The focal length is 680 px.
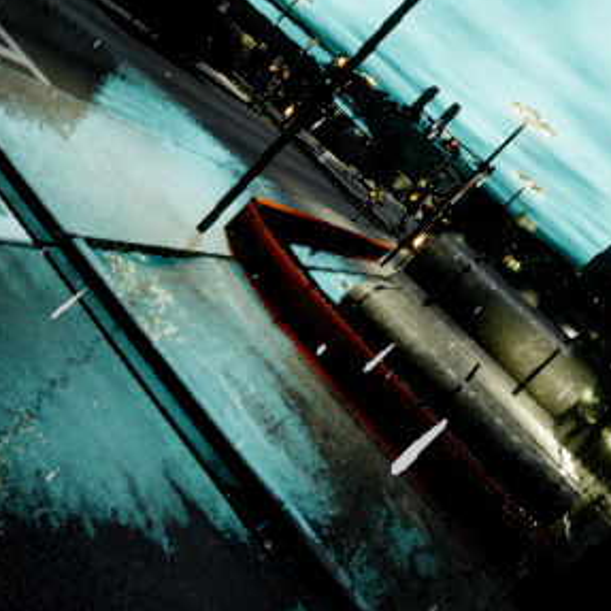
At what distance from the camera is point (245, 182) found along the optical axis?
47.2ft

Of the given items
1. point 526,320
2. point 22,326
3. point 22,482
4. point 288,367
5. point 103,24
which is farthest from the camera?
point 103,24

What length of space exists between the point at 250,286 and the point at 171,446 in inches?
288

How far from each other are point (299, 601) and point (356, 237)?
20.0 metres

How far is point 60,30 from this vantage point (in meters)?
21.3

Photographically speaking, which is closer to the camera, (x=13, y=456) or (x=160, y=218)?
(x=13, y=456)

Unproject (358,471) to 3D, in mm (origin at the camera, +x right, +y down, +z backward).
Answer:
(758, 2626, -12048)

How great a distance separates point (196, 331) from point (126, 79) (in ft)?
50.7

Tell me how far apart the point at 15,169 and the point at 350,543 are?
7.29m

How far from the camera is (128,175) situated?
13796mm

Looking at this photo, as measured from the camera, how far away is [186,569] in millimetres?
6786

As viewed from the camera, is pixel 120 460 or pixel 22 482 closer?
pixel 22 482

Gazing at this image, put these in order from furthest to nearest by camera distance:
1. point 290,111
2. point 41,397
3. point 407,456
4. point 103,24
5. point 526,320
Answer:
point 290,111, point 103,24, point 526,320, point 41,397, point 407,456

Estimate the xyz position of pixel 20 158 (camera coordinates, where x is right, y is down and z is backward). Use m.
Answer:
(-4.52, -2.32, -10.00)

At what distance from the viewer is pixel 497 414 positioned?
47.7 ft

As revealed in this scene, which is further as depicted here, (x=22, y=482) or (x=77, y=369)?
(x=77, y=369)

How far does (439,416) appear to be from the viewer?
13.4 metres

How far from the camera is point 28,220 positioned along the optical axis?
917 cm

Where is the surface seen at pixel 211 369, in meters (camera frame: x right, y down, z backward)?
(-1.57, 0.97, -11.12)

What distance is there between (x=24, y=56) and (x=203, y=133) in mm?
12170

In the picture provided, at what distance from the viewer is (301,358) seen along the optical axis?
553 inches

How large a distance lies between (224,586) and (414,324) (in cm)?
884

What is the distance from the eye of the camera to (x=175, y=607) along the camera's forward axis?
6307 millimetres
